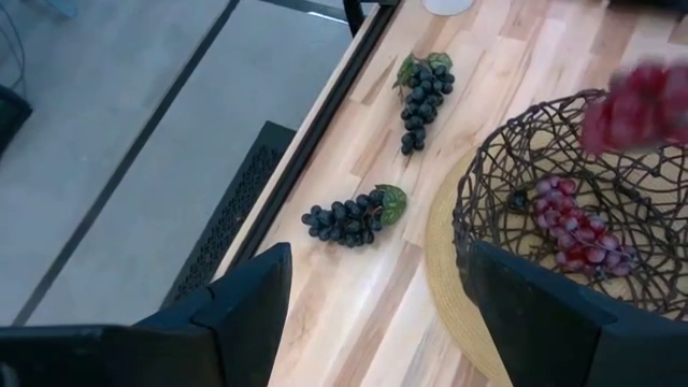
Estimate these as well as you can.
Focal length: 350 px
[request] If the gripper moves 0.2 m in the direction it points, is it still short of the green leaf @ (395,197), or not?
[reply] Yes.
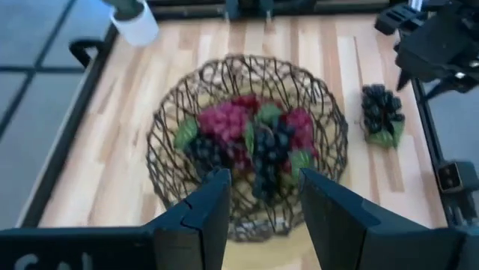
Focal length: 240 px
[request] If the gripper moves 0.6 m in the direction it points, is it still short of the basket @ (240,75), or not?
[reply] No.
